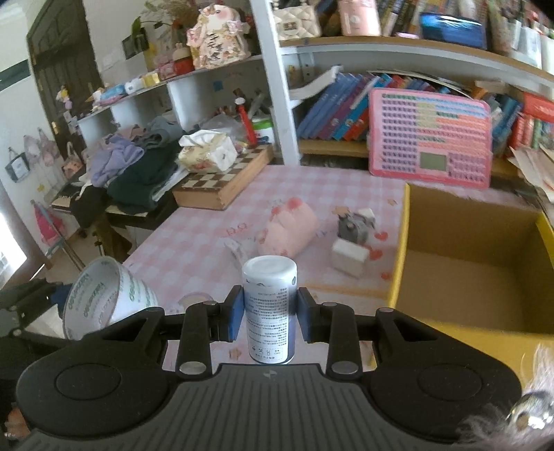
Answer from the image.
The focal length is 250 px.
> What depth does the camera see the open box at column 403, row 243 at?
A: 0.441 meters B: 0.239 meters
B
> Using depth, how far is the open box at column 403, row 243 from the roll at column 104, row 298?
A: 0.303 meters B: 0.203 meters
A
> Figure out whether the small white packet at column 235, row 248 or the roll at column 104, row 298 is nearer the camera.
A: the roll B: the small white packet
A
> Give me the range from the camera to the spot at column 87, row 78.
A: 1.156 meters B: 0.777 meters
A
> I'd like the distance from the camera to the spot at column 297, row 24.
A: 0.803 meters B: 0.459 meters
B
